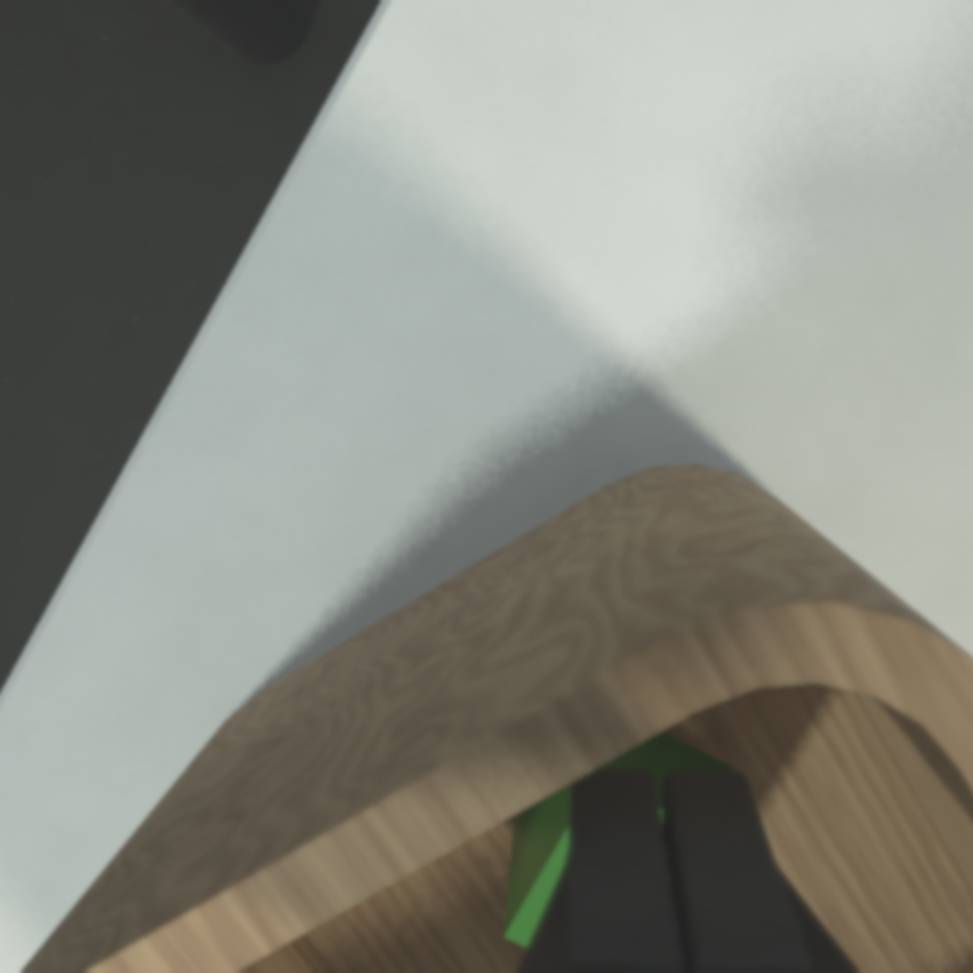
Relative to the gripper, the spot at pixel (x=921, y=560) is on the right.
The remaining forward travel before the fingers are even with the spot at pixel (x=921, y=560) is 7 centimetres.
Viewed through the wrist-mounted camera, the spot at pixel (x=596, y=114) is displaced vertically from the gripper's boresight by 10 centimetres up.
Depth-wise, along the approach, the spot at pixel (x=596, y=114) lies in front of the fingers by 7 centimetres.
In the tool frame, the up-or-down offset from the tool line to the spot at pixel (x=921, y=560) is 2 centimetres up.
